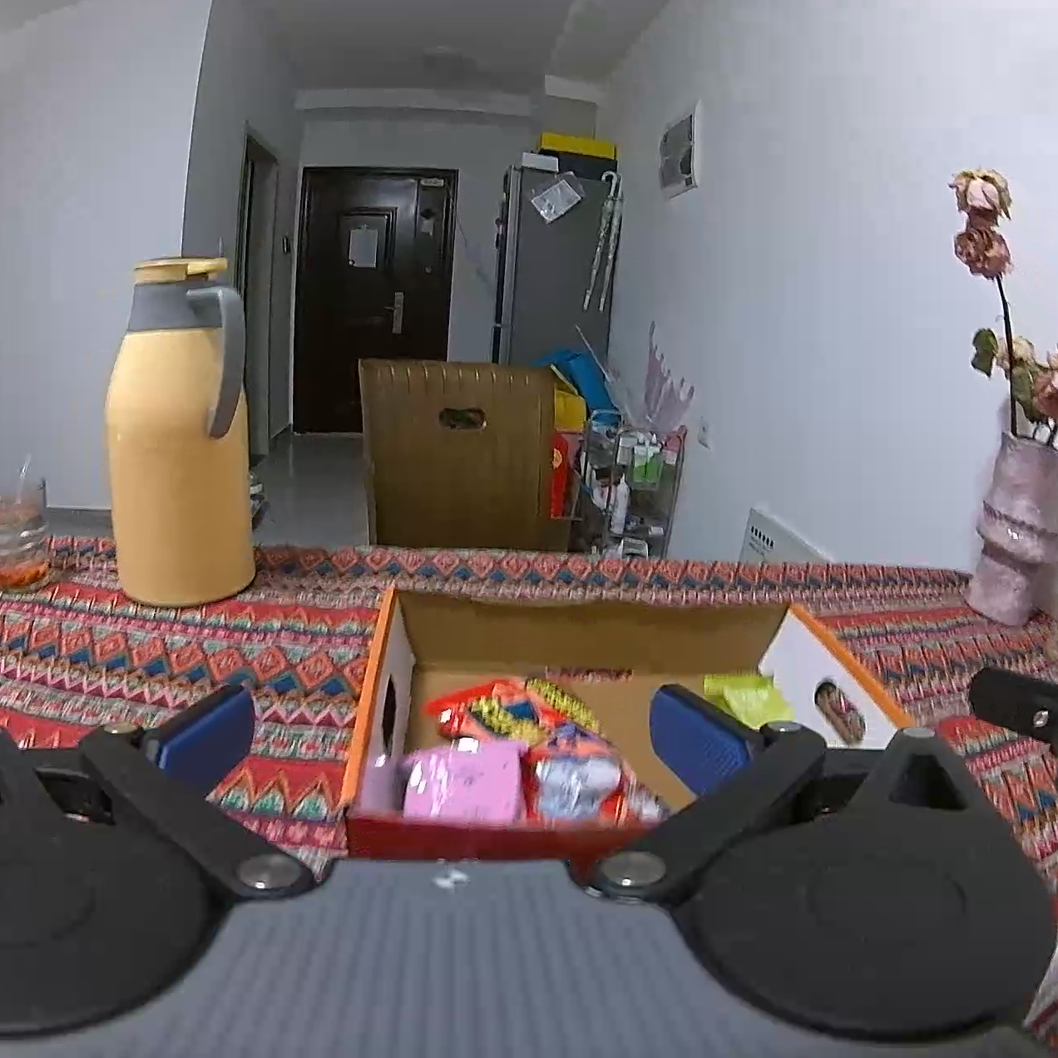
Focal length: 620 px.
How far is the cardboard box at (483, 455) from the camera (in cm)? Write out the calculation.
Actual span ≈ 37.6 cm
Edge pixels: (364, 452), (552, 457)
Span in the image = √((552 - 364)² + (457 - 452)²) = 188 px
Depth = focal length × actual span / span in the image = 620 × 37.6 / 188 = 124.0 cm
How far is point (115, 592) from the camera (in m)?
0.543
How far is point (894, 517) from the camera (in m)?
0.985
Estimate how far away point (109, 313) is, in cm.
233.6
